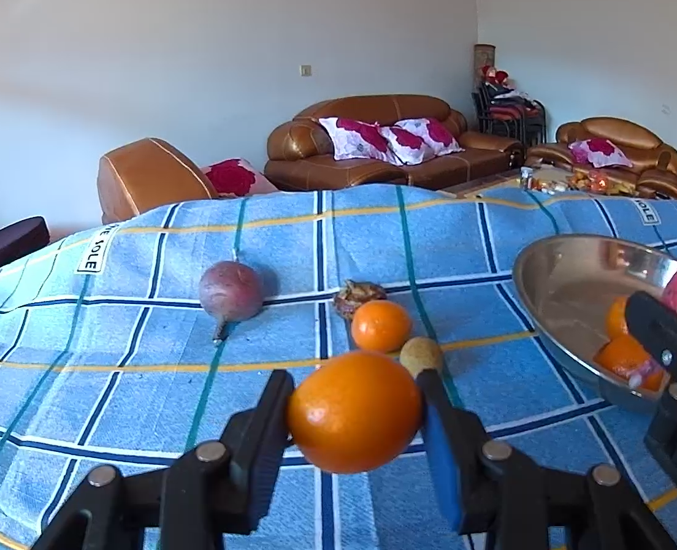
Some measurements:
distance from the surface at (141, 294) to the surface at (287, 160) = 230.6 cm
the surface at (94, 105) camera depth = 175.0 cm
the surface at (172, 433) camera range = 19.4 cm
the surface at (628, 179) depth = 231.8 cm
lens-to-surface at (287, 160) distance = 247.2 cm
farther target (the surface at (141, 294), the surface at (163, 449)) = the surface at (141, 294)
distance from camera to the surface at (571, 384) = 20.3 cm
